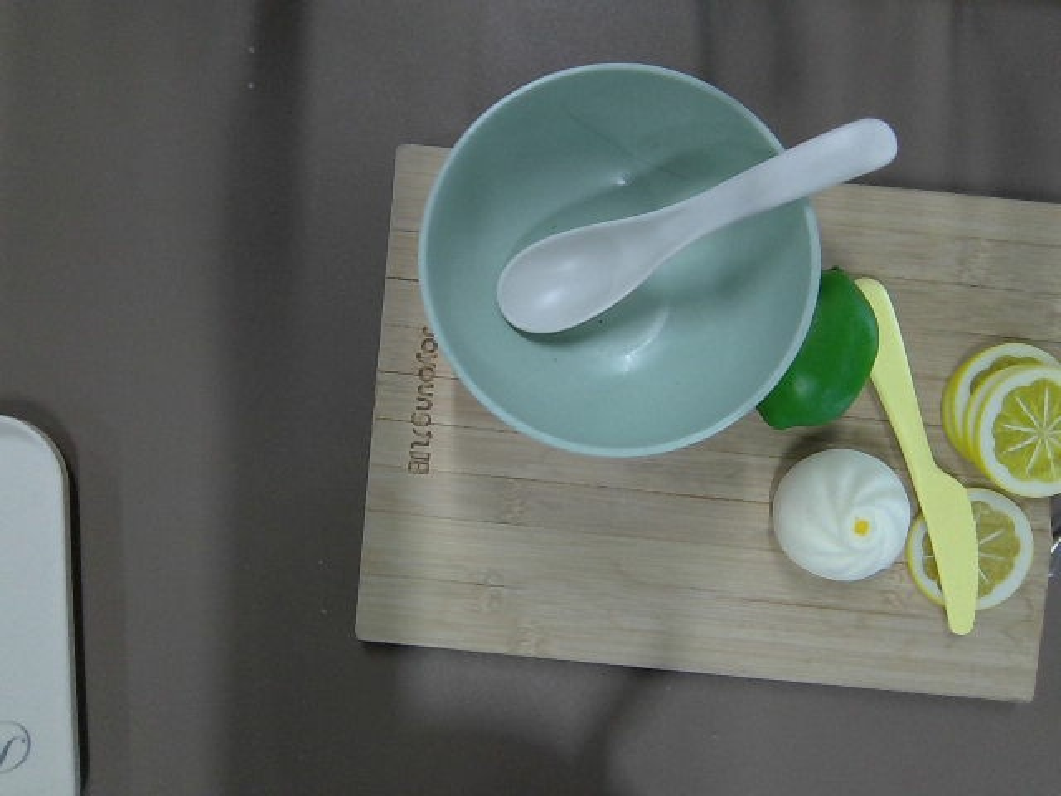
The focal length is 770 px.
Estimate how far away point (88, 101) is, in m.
0.38
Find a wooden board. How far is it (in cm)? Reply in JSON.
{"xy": [509, 546], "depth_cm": 36.6}
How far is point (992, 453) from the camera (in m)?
0.35
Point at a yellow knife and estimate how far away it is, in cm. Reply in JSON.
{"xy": [940, 496], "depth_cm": 35.8}
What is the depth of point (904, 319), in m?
0.36
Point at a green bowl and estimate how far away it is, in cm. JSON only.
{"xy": [587, 145], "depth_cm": 29.4}
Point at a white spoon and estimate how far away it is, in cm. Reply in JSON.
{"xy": [584, 269], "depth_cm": 29.7}
